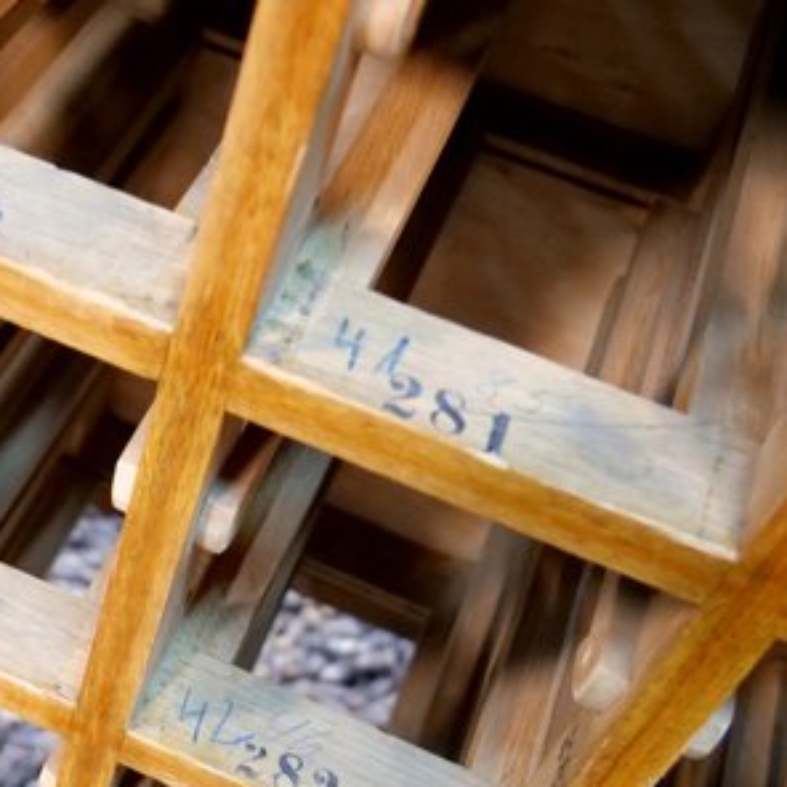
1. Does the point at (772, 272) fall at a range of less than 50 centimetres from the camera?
no
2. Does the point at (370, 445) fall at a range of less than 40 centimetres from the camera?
no
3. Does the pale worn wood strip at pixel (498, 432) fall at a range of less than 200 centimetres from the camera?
yes
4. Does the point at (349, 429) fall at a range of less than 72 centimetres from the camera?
no
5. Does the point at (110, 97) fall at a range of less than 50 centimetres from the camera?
no
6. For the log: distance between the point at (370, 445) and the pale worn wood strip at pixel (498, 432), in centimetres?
5.0 centimetres
